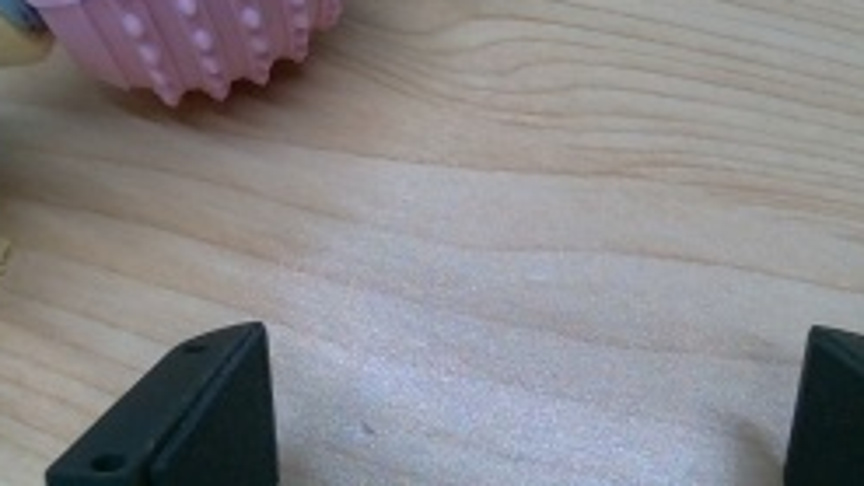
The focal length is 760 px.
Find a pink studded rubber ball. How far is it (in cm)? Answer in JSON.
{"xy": [176, 8], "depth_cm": 10.6}
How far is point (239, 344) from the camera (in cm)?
8.4
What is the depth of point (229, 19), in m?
0.112
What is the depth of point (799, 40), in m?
0.146
